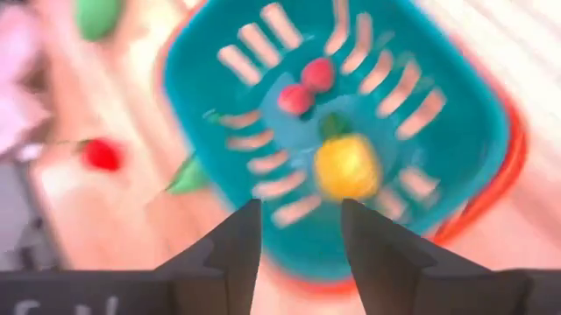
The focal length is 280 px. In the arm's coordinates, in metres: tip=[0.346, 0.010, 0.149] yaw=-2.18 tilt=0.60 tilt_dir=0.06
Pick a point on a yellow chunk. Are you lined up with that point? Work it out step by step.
Yellow chunk: at (346, 166)
Spot straight below the gripper: (358, 196)
Gap right in the image ≈ -0.002 m
Gap up in the image ≈ 0.023 m
Image right, in the arm's axes = (cos(yaw), sin(yaw)) = (cos(-2.18), sin(-2.18)) = (-0.572, -0.820)
Image up, in the arm's axes = (-sin(yaw), cos(yaw)) = (0.820, -0.572)
Move = gap right * image right + gap up * image up = -0.002 * (-0.572, -0.820) + 0.023 * (0.820, -0.572) = (0.020, -0.012) m
Target = tip + move = (0.346, 0.010) + (0.020, -0.012) = (0.366, -0.002) m
Distance to move = sqrt(0.020^2 + (-0.012)^2) = 0.023 m
Lined up (within 0.02 m)? 0.023 >= 0.02, so no
